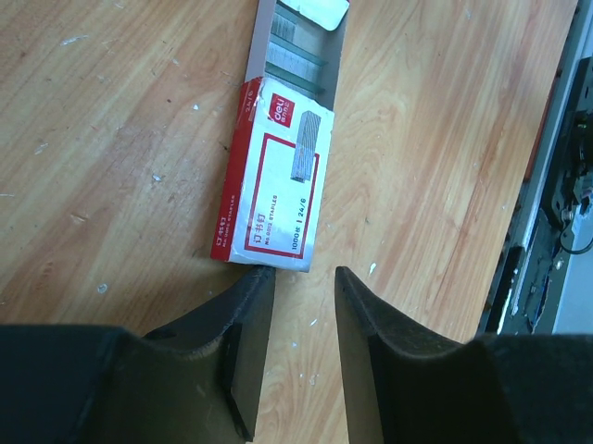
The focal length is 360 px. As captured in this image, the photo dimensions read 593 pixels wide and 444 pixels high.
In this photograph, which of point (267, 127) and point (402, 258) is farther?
point (402, 258)

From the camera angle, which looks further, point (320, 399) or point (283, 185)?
point (320, 399)

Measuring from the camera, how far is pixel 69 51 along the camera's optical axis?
105 millimetres

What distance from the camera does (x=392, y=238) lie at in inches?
8.07

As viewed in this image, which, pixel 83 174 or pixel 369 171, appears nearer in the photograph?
pixel 83 174

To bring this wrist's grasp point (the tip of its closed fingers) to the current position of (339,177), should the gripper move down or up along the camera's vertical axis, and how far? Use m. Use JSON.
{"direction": "up", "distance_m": 0.042}

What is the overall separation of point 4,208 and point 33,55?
4.3 centimetres

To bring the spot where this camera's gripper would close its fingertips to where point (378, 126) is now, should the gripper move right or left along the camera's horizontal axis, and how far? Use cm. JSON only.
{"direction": "right", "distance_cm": 4.1}

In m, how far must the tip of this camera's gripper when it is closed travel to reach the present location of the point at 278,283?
0.014

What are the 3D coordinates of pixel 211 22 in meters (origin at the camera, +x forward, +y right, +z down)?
(0.132, -0.033, -0.075)

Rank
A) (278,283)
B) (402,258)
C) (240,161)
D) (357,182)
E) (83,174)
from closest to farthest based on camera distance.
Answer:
(83,174)
(240,161)
(278,283)
(357,182)
(402,258)

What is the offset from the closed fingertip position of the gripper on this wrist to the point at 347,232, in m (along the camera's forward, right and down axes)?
(0.033, 0.024, -0.015)

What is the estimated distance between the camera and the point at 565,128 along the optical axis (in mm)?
364

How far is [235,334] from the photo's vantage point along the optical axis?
82 mm

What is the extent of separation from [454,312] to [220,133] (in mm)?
205

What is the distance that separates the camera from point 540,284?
1.155 ft

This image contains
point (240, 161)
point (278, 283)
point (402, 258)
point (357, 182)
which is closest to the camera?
point (240, 161)

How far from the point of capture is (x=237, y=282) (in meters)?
0.117

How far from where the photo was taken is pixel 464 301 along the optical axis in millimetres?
262

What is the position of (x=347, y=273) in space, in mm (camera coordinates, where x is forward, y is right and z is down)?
(130, 16, 17)

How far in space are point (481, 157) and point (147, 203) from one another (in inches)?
9.41

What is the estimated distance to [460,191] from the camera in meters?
0.250

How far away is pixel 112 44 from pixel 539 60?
36.4cm

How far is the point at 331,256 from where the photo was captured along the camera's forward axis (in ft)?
0.577

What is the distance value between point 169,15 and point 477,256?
25.0 centimetres

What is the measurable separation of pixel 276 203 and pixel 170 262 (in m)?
0.043

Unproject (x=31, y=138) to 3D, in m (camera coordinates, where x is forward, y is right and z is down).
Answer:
(0.101, -0.076, -0.025)
